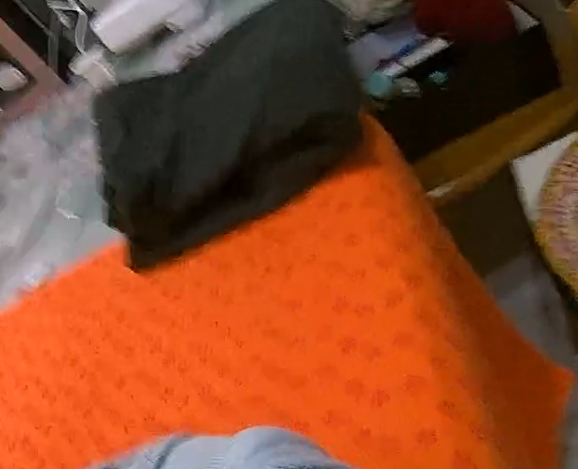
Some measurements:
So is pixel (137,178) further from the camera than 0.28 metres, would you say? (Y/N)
Y
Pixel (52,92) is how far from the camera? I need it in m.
0.959 metres
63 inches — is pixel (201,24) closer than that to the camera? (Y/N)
Y
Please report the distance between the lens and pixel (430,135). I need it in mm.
893 millimetres
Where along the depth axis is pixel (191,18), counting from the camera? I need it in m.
0.805 metres
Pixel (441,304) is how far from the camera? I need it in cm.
34.0 centimetres
